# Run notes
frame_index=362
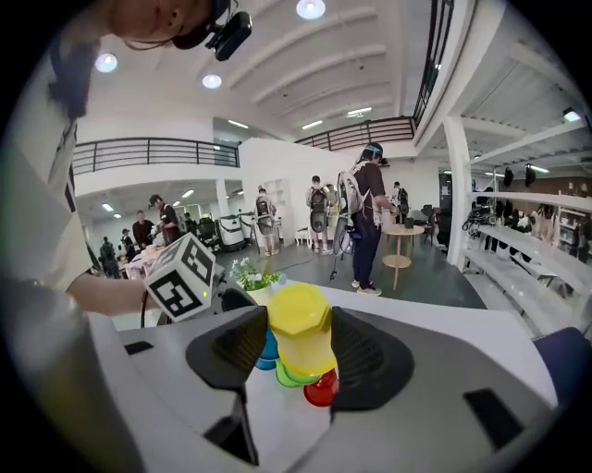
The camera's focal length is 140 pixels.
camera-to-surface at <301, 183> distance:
3.8 m.
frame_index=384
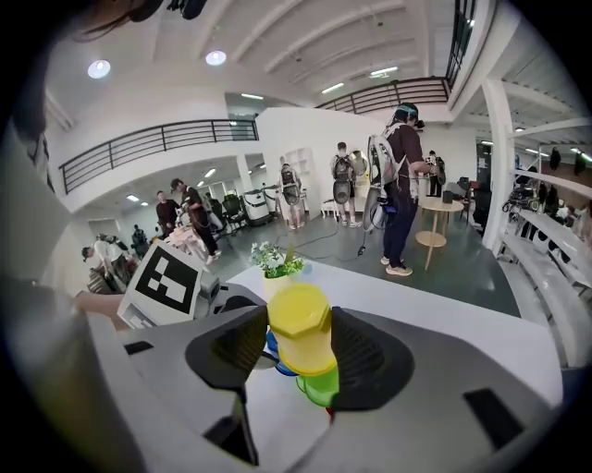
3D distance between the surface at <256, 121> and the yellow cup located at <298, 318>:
6.0 m.
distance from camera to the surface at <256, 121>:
4.1 m.
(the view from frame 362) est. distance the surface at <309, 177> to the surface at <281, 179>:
0.8 m.
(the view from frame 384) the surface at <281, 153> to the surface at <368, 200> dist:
3.8 m.
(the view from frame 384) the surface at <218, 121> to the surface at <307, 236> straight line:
4.7 m.
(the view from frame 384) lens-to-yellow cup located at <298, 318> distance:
0.1 m.
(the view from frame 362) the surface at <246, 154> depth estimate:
4.4 m.
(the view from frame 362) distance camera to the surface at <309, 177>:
3.6 m.
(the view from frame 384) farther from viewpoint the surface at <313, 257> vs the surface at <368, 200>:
The surface at <313, 257>.
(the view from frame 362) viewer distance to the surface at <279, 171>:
4.0 m.
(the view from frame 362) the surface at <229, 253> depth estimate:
3.9 m.
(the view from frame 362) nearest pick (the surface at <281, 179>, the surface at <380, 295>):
The surface at <380, 295>.
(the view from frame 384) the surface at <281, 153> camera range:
4.0 m.
